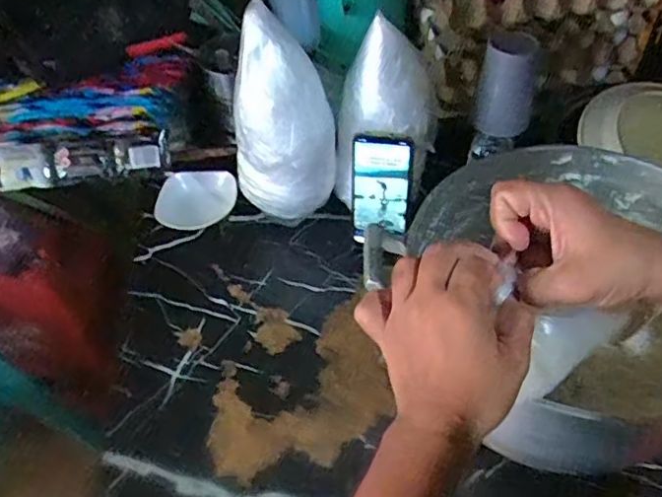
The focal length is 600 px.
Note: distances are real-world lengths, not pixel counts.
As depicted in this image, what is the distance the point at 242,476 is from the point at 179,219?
0.401 m

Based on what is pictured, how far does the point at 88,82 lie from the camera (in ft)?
2.706

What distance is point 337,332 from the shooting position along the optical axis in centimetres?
72.5

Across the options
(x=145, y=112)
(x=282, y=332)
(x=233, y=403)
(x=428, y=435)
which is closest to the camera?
(x=428, y=435)

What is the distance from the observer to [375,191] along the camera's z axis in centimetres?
75.9

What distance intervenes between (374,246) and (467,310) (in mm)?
236

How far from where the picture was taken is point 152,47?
2.565ft

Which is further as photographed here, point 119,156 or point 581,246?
point 119,156

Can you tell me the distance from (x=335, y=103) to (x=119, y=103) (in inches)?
11.84

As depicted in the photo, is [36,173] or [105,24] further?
[36,173]

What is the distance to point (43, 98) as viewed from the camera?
0.844 m

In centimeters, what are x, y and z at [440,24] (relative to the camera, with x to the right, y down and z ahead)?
(16.6, -33.8, 89.8)

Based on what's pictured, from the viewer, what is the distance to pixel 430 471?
0.308 meters

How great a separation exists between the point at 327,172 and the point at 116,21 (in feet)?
1.063

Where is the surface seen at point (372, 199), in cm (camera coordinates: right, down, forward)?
(5.4, -6.2, 76.6)

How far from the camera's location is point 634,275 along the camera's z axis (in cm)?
33.2

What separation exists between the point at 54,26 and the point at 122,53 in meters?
0.087

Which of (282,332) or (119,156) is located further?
(119,156)

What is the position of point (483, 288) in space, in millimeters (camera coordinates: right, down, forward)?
(94, 25, 361)

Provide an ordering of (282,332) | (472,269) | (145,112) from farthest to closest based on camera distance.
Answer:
(145,112), (282,332), (472,269)

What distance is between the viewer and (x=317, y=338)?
73.7 cm

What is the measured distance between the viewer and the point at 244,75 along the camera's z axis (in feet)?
2.160

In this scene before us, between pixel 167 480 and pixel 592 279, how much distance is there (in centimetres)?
48.3
